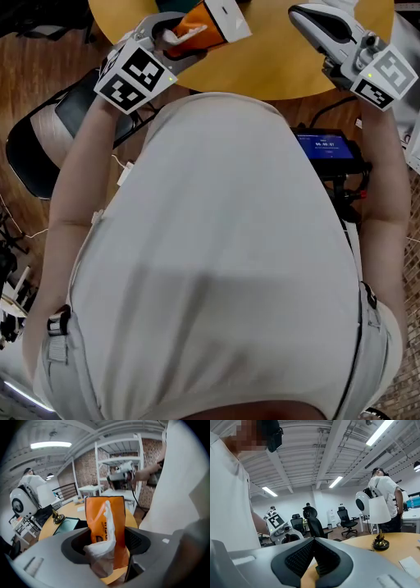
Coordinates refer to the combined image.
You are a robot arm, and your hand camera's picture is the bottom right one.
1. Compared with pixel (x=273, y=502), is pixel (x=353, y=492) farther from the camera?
Yes.
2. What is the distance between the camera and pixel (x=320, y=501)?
4.01 m.
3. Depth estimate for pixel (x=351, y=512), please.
4.22 m.
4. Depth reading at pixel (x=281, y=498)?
3.91 m.
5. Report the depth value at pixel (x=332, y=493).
4.29 m.
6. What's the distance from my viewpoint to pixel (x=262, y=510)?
3.61 m.
